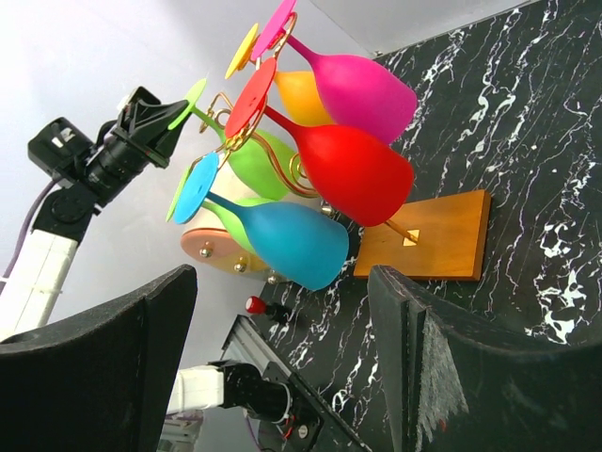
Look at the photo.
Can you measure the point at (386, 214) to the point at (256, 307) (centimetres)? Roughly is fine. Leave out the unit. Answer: 45
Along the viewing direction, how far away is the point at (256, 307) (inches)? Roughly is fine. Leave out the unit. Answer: 29
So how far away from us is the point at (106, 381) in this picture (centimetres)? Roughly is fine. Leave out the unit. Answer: 8
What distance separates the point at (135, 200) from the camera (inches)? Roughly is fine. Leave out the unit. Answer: 30
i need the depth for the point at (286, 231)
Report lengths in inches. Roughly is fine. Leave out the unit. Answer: 14
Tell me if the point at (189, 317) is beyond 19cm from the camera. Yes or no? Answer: No
